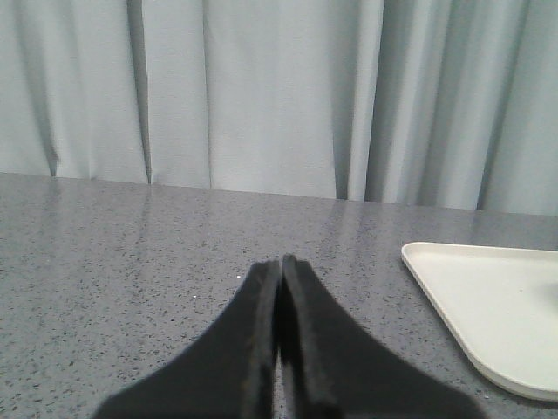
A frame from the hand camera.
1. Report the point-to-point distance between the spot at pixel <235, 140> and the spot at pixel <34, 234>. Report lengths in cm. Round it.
29
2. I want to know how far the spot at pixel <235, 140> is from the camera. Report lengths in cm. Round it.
63
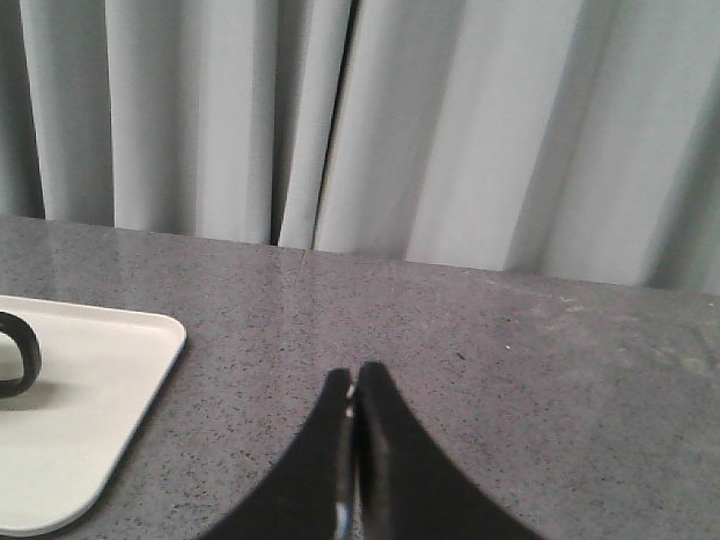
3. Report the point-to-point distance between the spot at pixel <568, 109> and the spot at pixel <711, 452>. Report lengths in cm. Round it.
36
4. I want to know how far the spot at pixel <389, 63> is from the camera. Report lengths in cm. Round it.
60
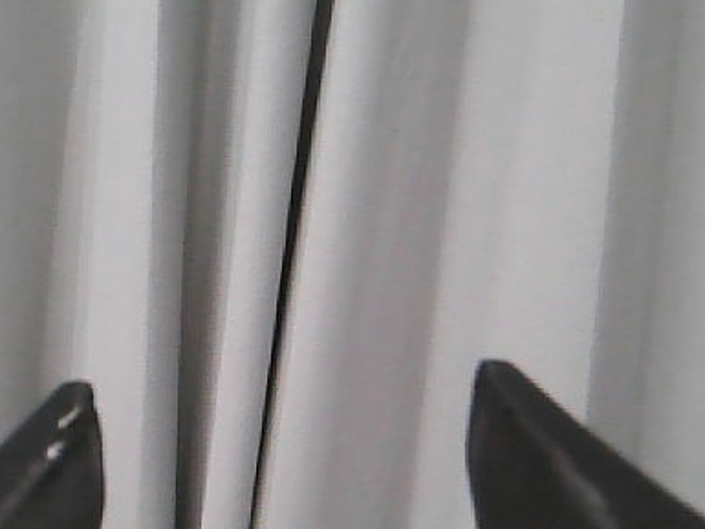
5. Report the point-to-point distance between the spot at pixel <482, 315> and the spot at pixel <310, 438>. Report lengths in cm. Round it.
16
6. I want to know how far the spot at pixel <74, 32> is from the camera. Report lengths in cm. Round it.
65
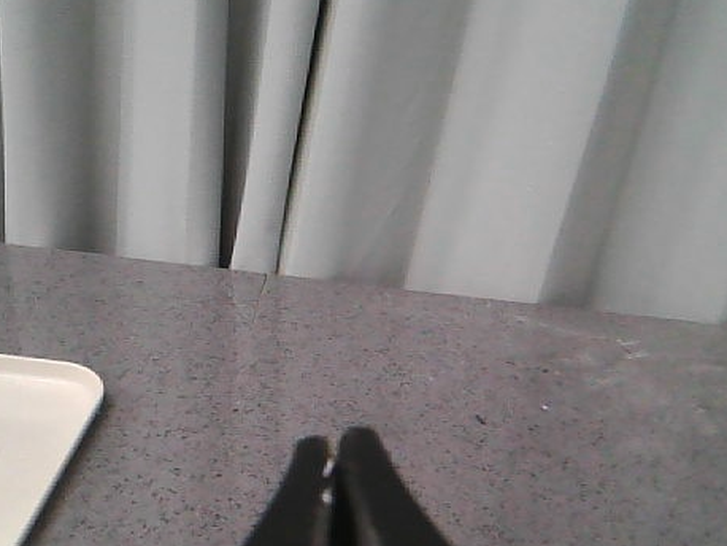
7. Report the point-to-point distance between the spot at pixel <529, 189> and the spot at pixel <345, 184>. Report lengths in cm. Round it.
16
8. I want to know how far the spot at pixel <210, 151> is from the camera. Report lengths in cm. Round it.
65
